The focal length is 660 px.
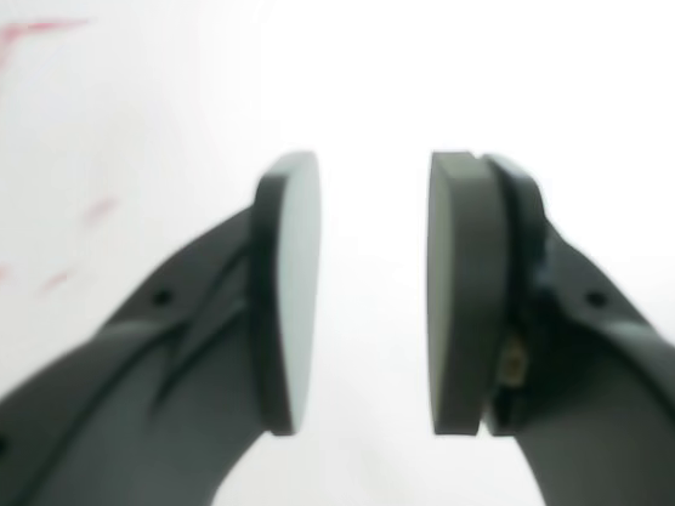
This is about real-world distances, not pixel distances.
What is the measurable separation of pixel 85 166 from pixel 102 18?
0.098 meters

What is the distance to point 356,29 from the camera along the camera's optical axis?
0.365 metres

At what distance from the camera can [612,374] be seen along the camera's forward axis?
0.072m

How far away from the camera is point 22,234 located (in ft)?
1.155

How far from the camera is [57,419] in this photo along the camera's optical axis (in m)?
0.066

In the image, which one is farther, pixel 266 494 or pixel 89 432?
pixel 266 494

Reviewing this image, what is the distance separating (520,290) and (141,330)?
48mm

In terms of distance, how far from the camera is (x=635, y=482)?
6.8 cm

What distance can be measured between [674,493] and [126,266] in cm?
30.7

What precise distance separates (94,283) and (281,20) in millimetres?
176

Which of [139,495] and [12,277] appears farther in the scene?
[12,277]

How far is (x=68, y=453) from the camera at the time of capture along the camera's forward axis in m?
0.062

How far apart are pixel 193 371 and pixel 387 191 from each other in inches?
10.05

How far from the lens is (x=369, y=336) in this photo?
1.001ft

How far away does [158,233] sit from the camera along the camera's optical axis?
340 mm

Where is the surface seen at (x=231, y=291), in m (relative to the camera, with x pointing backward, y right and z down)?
(-0.089, -0.014, 0.005)

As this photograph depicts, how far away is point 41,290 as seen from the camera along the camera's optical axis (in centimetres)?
33.9

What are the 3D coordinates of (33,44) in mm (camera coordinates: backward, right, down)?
(-395, -176, -122)

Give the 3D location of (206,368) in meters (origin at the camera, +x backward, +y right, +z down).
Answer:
(-0.084, -0.016, 0.014)

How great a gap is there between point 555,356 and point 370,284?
0.757ft

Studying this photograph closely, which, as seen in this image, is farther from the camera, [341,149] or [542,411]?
[341,149]
